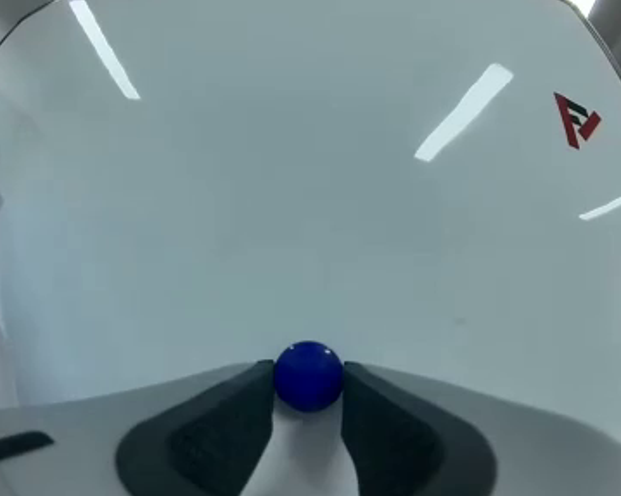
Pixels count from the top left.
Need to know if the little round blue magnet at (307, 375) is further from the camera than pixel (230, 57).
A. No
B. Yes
A.
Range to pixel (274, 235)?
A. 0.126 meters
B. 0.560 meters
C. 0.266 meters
A.
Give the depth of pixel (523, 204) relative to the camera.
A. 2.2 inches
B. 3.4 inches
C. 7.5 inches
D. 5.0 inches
D.
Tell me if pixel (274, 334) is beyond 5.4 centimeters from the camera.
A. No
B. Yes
B.
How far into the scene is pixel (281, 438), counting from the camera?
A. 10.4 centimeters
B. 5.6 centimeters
A.
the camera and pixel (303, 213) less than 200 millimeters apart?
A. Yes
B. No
A.
